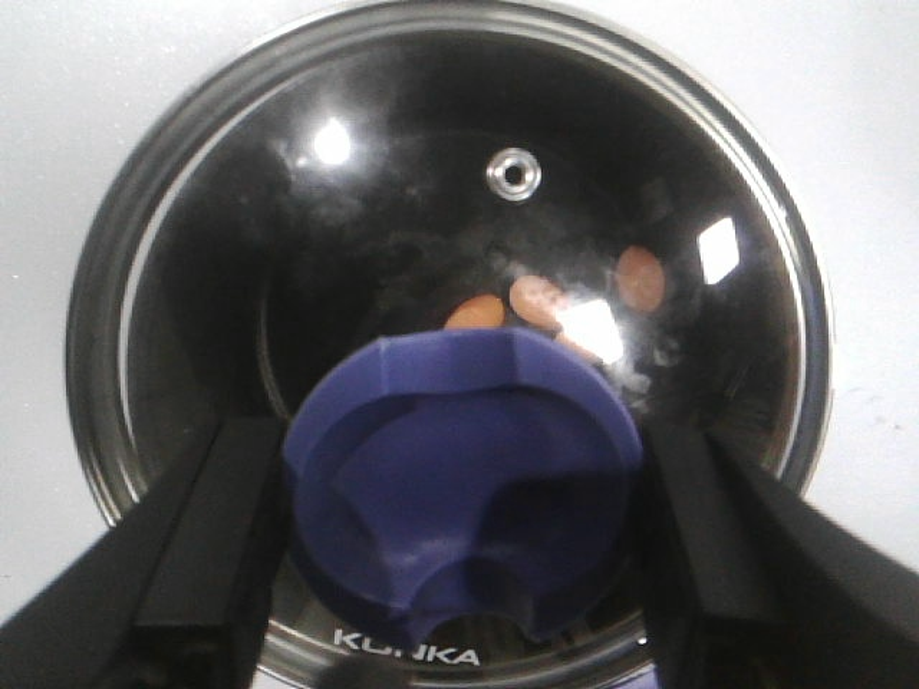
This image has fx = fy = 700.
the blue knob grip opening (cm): 5
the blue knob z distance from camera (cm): 10
